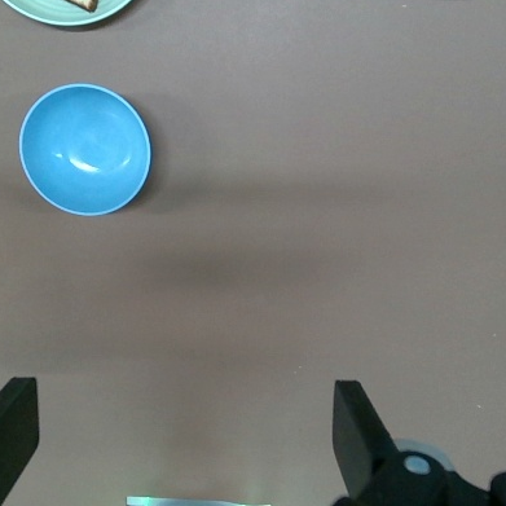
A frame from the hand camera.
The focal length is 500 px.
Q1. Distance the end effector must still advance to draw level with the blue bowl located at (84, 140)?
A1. 0.400 m.

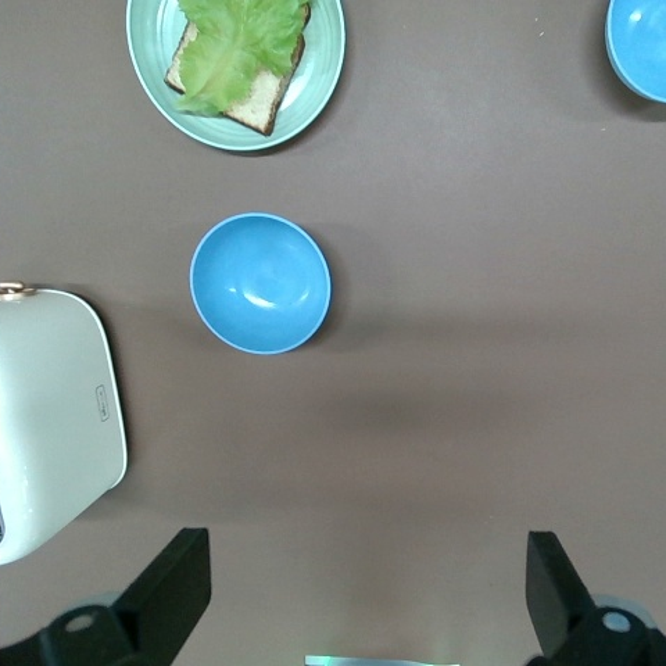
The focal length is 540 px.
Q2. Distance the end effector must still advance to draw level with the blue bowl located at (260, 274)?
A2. 0.400 m.

